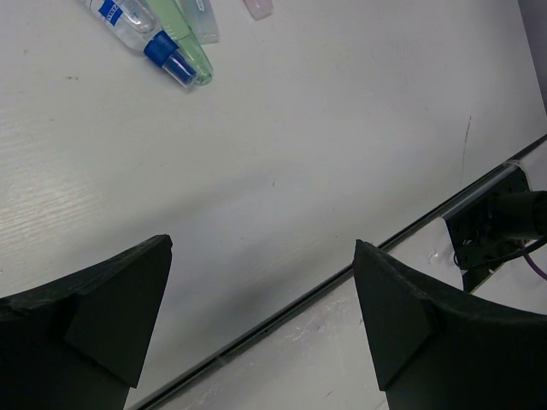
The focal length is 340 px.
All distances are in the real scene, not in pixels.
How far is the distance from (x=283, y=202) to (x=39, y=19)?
227 millimetres

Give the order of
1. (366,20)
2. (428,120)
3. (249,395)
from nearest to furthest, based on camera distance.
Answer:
(249,395)
(366,20)
(428,120)

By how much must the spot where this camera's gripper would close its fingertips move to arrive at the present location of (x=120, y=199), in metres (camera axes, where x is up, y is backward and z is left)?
(0.023, -0.098, 0.107)

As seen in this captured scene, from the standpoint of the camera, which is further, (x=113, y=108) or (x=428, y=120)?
(x=428, y=120)

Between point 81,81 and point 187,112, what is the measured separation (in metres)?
0.077

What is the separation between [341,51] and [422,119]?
0.456 ft

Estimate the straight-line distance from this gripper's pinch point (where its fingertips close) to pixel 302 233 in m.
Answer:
0.176

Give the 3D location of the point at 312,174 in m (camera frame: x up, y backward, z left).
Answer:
(0.033, -0.331, -0.038)

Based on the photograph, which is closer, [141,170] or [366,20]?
[141,170]

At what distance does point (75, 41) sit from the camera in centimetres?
23.8

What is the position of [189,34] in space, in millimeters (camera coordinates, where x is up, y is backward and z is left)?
(141, -270, 68)

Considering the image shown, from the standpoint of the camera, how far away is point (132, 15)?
0.233m

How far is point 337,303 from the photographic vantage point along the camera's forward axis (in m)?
0.334

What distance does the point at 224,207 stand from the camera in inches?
11.26

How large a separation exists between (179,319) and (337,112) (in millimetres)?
250

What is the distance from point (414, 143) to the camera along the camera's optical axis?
1.328 ft

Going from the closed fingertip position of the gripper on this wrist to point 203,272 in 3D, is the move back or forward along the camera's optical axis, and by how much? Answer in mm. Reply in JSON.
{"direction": "forward", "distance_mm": 126}

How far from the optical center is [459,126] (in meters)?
0.450

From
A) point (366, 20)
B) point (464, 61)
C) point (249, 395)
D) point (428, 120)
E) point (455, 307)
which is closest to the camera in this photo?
point (455, 307)

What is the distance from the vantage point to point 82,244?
234 millimetres

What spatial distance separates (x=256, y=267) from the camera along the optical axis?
0.298m

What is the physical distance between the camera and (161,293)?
14.1cm

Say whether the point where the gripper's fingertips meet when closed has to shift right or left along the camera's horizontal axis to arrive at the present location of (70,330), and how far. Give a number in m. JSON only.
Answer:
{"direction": "left", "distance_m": 0.042}

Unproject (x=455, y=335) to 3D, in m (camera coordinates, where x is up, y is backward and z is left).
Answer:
(-0.025, -0.065, -0.035)

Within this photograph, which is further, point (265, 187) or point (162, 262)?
point (265, 187)

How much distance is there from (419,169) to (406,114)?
0.068 m

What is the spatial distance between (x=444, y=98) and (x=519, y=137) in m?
0.186
